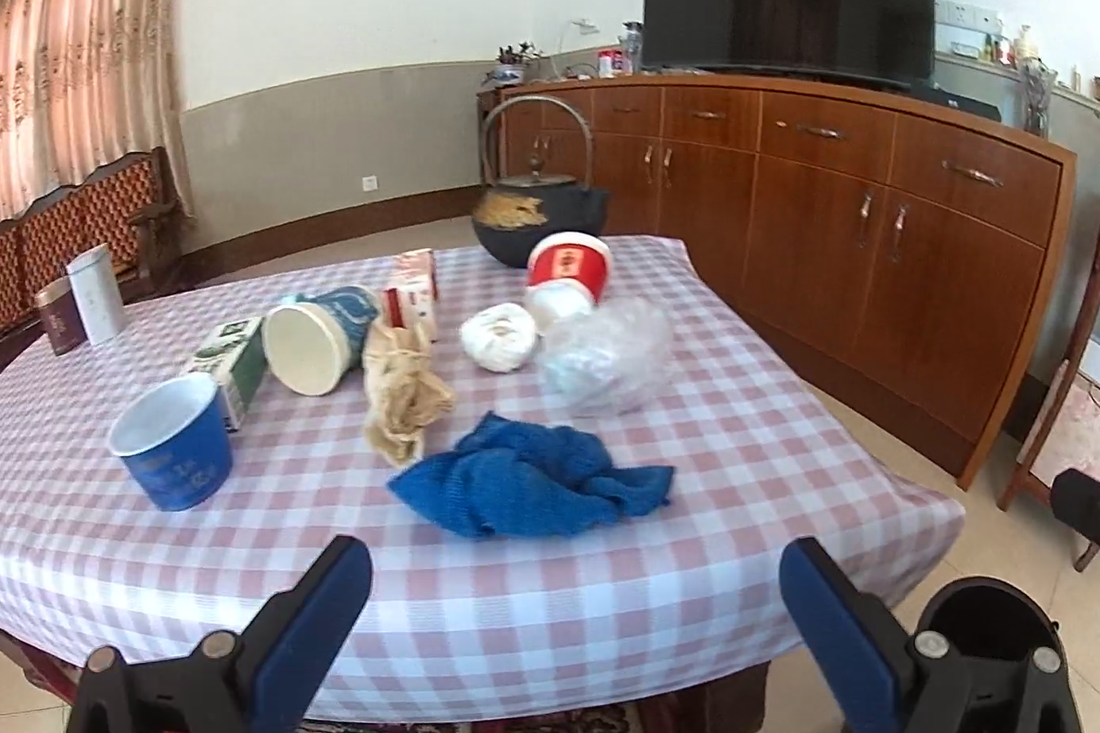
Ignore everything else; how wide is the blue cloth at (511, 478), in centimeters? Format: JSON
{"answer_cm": 4.8}
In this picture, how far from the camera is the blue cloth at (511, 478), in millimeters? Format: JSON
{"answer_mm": 191}
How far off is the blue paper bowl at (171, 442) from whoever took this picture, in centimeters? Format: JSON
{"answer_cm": 19.4}
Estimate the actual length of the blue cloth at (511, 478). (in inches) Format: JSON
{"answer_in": 4.1}
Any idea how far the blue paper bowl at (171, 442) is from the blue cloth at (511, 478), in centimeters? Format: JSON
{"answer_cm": 18.9}
